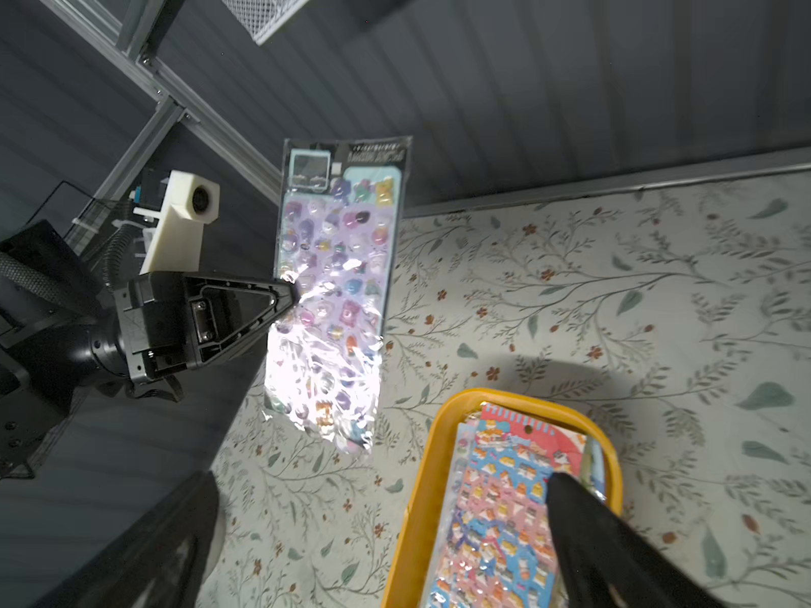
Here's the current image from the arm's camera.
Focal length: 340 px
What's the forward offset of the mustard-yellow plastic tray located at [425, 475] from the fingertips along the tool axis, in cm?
16.5
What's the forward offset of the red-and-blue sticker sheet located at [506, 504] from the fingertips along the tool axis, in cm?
12.9
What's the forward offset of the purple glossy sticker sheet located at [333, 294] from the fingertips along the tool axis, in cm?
14.4
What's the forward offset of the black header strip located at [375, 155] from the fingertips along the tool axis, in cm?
16.6
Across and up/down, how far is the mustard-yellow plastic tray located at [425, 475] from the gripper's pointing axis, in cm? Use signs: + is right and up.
[+3.9, -20.7]
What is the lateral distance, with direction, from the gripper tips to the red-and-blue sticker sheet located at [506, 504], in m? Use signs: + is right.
+0.105
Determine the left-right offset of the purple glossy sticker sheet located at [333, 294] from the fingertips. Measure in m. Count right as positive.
-0.036
